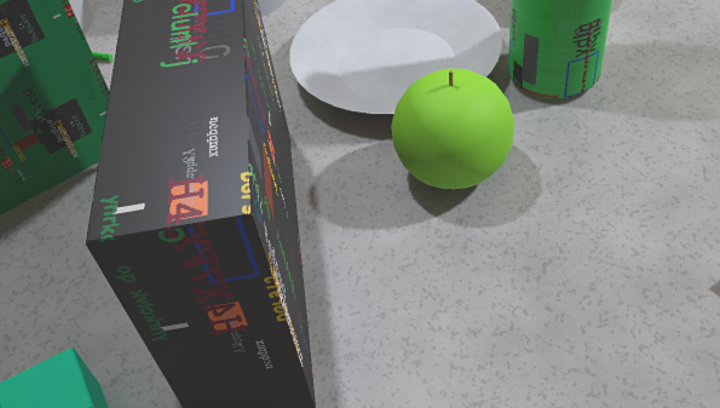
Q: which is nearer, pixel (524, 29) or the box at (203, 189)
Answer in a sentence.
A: Of pixel (524, 29) and the box at (203, 189), the shallower in depth is the box at (203, 189).
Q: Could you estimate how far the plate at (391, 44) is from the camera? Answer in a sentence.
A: Along the camera's viewing axis, the plate at (391, 44) is 0.591m out.
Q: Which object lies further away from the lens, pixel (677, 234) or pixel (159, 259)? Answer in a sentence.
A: In terms of distance to the camera, between pixel (677, 234) and pixel (159, 259) the larger belongs to pixel (677, 234).
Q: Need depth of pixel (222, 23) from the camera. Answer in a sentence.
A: Pixel (222, 23) is at a depth of 0.363m.
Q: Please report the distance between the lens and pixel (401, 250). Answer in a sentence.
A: In camera coordinates, pixel (401, 250) has a depth of 0.457m.
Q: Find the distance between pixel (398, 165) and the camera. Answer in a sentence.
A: In this image, the depth of pixel (398, 165) is roughly 0.506m.
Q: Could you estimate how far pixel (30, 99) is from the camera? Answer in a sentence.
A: The scene depth at pixel (30, 99) is 0.482m.
